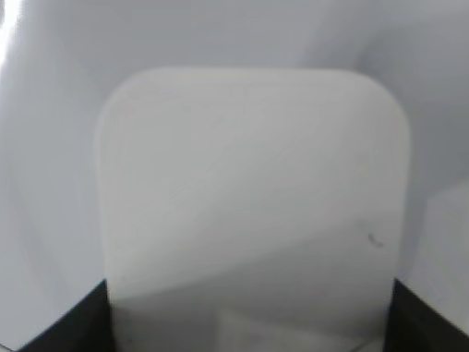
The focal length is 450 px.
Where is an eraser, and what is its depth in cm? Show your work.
Pixel: (250, 212)
Edges: (103, 255), (397, 255)
Span in the image = 397 - 103 = 294 px
Physical span: about 6.0 cm
Distance = focal length * physical span / span in the image = 450 * 6.0 / 294 = 9.2 cm
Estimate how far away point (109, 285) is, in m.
0.096
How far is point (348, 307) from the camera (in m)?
0.096
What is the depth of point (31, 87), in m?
0.167
